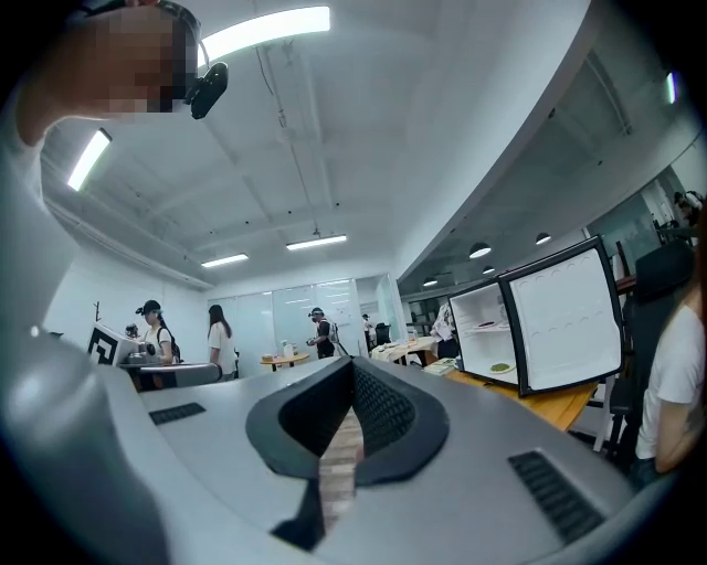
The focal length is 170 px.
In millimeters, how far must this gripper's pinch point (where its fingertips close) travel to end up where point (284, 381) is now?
46

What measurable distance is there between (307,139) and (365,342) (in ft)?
13.794

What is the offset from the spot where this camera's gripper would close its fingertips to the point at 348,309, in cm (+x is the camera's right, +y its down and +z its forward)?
(-10.0, 73.2, 400.4)

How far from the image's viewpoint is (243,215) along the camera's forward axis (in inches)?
125.10

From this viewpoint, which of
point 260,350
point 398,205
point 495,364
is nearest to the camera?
point 495,364

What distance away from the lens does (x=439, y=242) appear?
2.333 metres

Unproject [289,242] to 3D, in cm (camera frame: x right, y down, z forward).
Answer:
(-167.4, -96.0, 423.3)

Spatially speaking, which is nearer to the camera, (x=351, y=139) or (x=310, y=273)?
(x=351, y=139)

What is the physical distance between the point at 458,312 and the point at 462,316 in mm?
28

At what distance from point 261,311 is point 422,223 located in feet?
13.881

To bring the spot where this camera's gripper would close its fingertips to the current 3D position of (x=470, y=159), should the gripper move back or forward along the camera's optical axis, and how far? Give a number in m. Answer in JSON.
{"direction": "forward", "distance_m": 1.078}

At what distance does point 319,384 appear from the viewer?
73 millimetres

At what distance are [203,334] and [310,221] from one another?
4.394m

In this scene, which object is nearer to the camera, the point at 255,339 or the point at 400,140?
the point at 400,140

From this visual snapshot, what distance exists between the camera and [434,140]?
1.571 meters

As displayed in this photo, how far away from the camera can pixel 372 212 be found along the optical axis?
12.307ft

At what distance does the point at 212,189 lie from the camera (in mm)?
2356

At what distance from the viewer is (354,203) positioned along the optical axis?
11.351 ft

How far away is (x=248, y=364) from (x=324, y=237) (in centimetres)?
369.2

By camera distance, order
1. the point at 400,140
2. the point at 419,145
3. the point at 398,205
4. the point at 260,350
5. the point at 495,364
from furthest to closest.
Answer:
the point at 260,350 → the point at 398,205 → the point at 400,140 → the point at 419,145 → the point at 495,364

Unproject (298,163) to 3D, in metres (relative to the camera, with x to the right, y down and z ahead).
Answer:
(-0.904, -1.920, 2.403)

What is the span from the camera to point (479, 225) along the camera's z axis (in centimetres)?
334.2

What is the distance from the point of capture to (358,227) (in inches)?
165.77

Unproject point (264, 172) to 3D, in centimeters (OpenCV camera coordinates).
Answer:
(-152.5, -182.9, 240.4)

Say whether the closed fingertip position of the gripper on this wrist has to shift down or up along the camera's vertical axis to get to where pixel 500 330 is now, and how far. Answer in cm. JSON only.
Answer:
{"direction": "down", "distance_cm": 16.8}

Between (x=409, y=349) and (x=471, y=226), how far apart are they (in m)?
3.323

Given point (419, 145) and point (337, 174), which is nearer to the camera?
point (419, 145)
